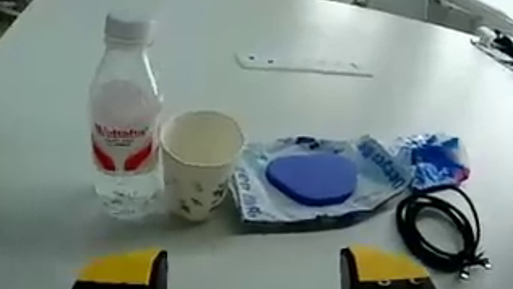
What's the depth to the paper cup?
305 millimetres

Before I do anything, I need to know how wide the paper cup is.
55 millimetres

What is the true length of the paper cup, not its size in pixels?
95 millimetres

